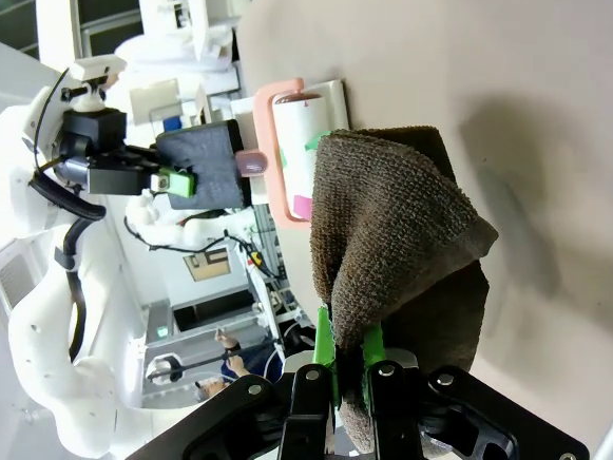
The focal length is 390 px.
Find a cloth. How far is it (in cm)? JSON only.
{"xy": [403, 240], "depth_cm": 12.7}
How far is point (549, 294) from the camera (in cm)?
17.0
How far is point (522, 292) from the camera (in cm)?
18.9
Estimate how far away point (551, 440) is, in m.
0.072
